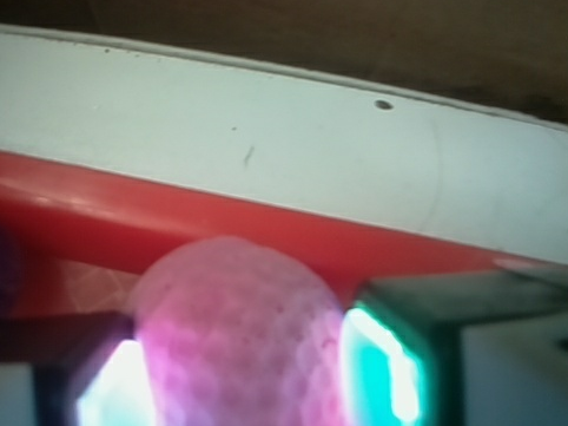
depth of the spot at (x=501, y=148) 10.2 cm.
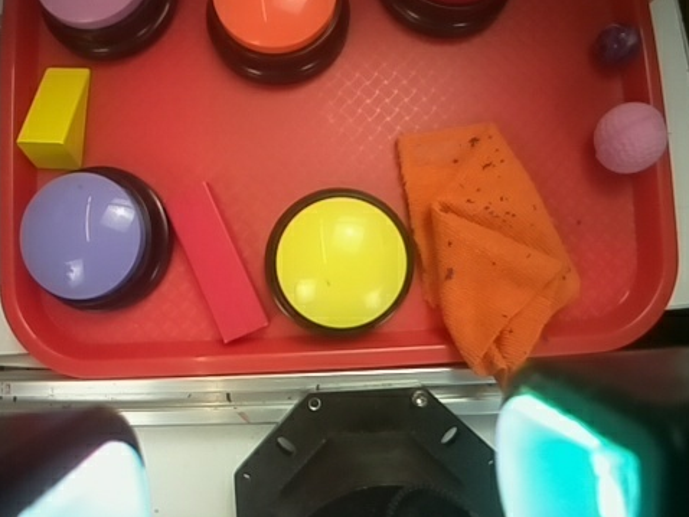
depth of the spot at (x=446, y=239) 27.0 cm.
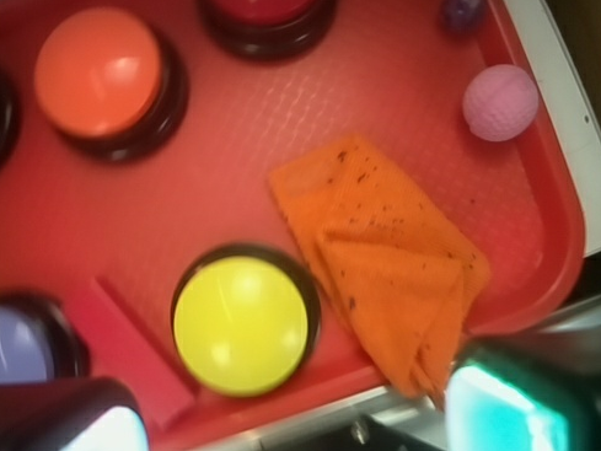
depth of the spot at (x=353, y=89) 25.5 cm.
